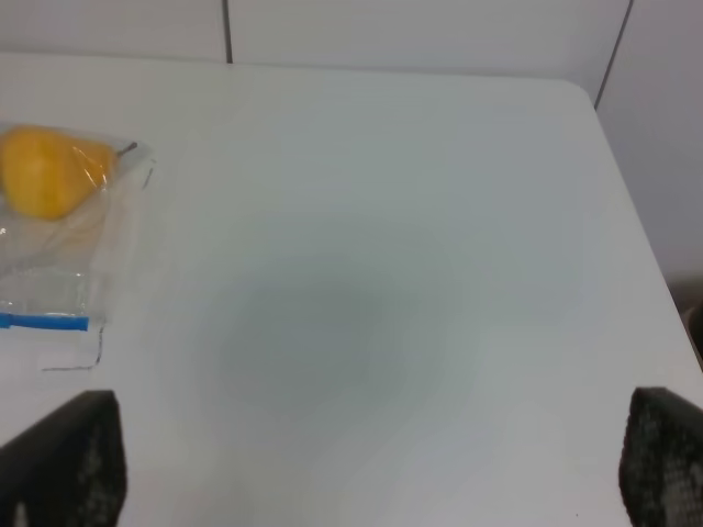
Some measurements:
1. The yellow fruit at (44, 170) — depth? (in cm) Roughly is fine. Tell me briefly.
Depth: 49 centimetres.
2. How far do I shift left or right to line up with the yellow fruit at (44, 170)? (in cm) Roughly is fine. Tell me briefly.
From here, 22 centimetres to the left.
